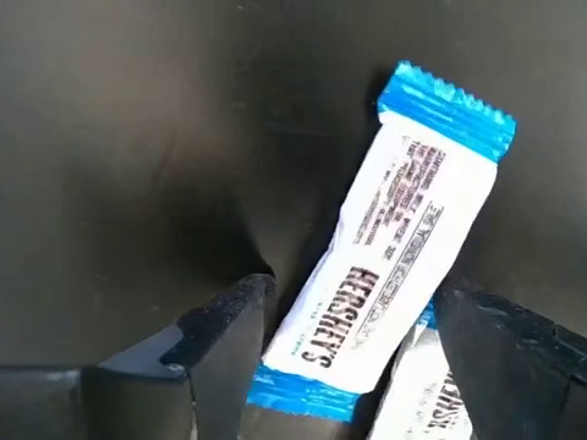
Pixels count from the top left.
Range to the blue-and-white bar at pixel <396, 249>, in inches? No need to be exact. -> 4 inches.
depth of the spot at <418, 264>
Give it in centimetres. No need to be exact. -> 9 centimetres.
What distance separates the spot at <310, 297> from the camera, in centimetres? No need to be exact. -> 10 centimetres.
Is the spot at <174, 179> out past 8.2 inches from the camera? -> Nope.
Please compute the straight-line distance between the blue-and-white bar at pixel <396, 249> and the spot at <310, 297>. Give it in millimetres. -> 24 millimetres.
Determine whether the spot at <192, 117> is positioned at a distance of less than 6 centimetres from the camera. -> Nope.
